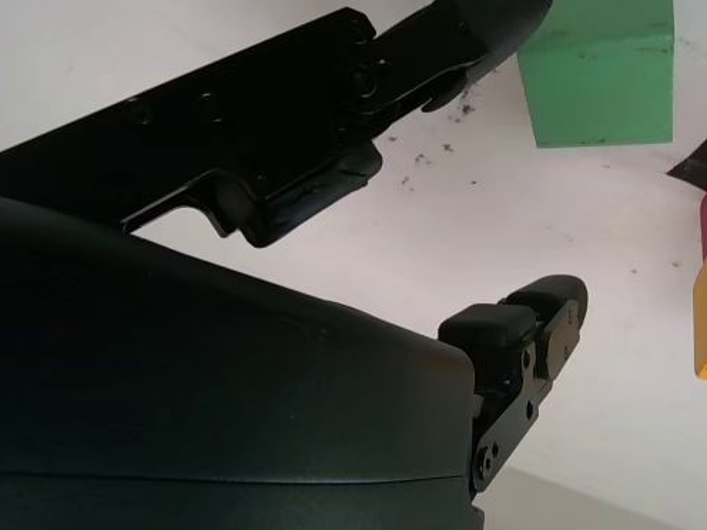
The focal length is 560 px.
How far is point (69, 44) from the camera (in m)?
0.301
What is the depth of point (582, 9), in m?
0.185
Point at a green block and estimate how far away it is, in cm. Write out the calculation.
Position in the image: (595, 66)
Endpoints: (519, 57), (673, 51)
Size in the image = √((673 − 519)² + (57 − 51)²) = 154 px
True size ≈ 4.6 cm
Depth = focal length × true size / size in the image = 560 × 4.6 / 154 = 16.7 cm
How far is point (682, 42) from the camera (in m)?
0.216
